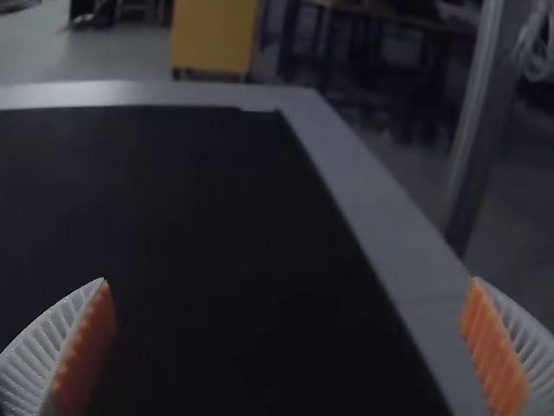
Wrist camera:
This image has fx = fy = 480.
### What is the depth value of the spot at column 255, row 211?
The depth is 55.2 centimetres.

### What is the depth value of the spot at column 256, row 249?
The depth is 48.2 centimetres.

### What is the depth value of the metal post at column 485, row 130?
The depth is 99.1 centimetres.

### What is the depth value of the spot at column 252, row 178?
The depth is 62.9 centimetres.

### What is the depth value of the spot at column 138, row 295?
The depth is 39.3 centimetres.

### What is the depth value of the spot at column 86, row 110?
The depth is 80.1 centimetres.

